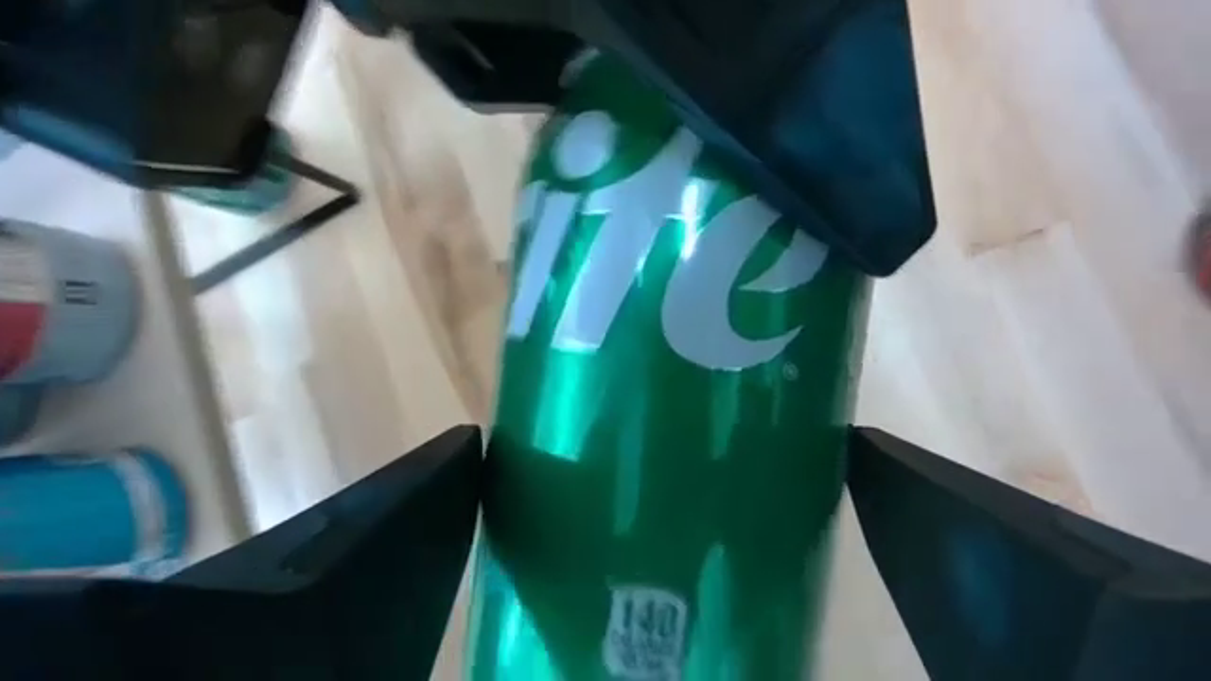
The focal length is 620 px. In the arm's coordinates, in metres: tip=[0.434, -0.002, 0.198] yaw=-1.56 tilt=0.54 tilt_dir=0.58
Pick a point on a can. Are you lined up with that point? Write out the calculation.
Can: at (672, 379)
Spot straight below the gripper: (667, 453)
Gap right in the image ≈ 0.008 m
Gap up in the image ≈ 0.012 m
Image right, in the arm's axes = (cos(yaw), sin(yaw)) = (cos(-1.56), sin(-1.56)) = (0.011, -1.000)
Image up, in the arm's axes = (-sin(yaw), cos(yaw)) = (1.000, 0.011)
Move = gap right × image right + gap up × image up = 0.008 × (0.011, -1.000) + 0.012 × (1.000, 0.011) = (0.012, -0.008) m
New position = tip + move = (0.434, -0.002) + (0.012, -0.008) = (0.446, -0.010) m
Distance to move = √(0.012² + (-0.008)²) = 0.014 m
Lined up (within 0.02 m)? 0.014 < 0.02, so yes
